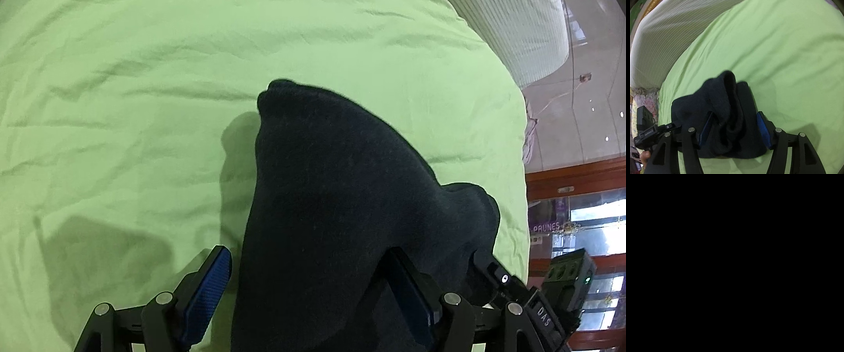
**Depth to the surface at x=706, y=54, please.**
27.6 cm

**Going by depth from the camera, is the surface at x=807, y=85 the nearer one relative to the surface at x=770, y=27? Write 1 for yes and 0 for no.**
1

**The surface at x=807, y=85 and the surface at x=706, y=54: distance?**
29.9 cm

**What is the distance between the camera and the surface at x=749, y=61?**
18.5 cm

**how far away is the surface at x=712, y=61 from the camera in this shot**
25.1 cm

